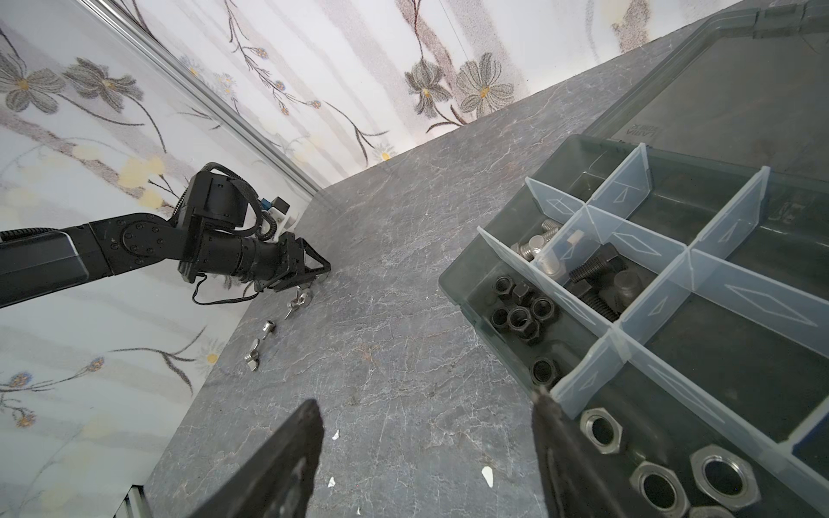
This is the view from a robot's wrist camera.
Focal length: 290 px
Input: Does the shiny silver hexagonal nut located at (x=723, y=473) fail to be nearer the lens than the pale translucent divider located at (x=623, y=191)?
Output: no
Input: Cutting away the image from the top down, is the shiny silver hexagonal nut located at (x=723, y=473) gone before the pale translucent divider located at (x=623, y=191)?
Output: no
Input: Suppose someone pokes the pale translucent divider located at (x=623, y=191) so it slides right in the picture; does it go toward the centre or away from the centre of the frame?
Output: away from the centre
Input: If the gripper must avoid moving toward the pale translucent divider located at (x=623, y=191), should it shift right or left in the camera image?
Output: left
